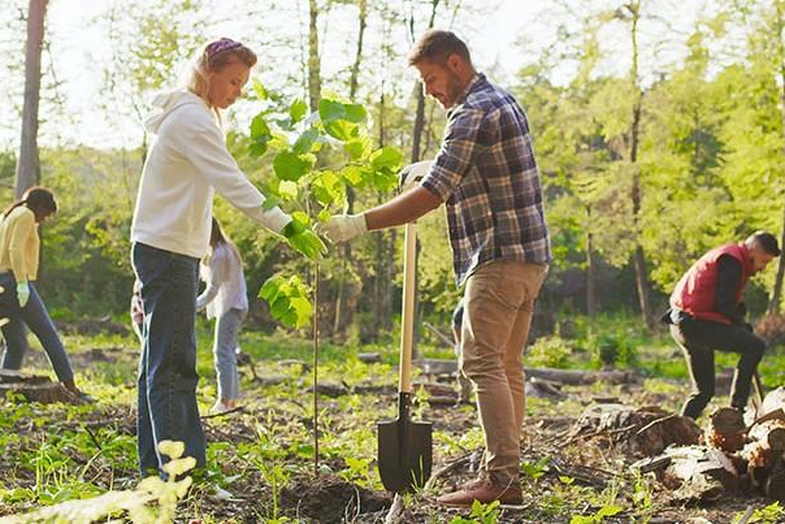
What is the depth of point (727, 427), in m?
5.04
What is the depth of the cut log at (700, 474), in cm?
444.9
